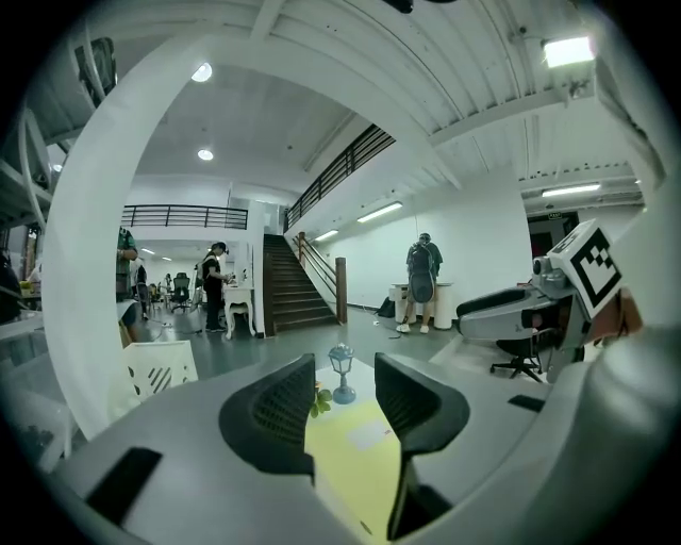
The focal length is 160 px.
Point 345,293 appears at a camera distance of 117.7 in.
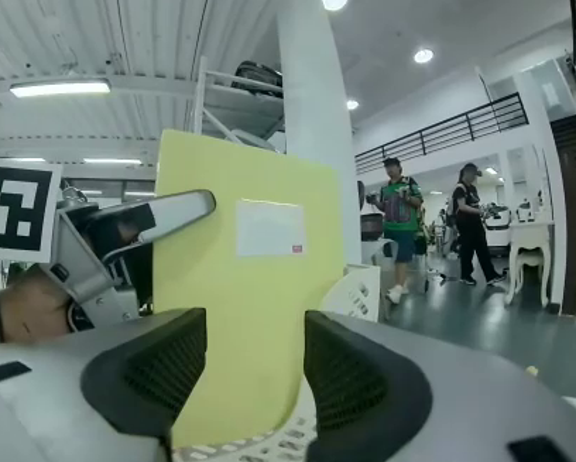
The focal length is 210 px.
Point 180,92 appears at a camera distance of 77.2 in.
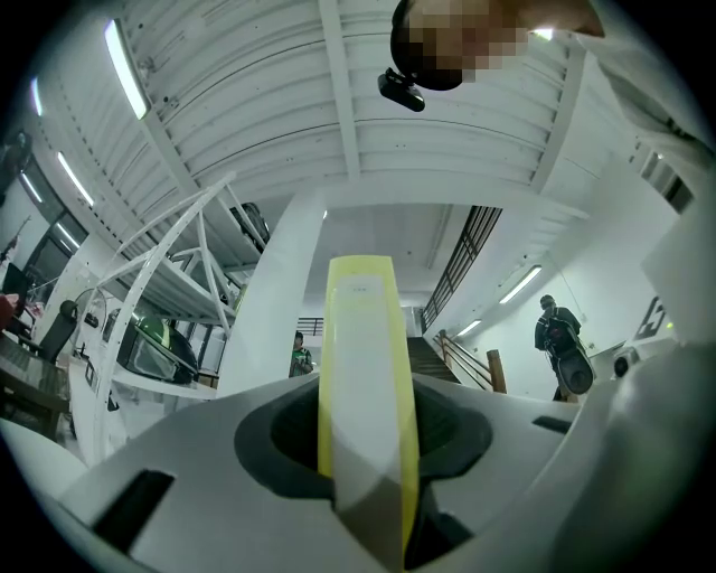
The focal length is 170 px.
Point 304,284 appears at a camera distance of 41.3 in.
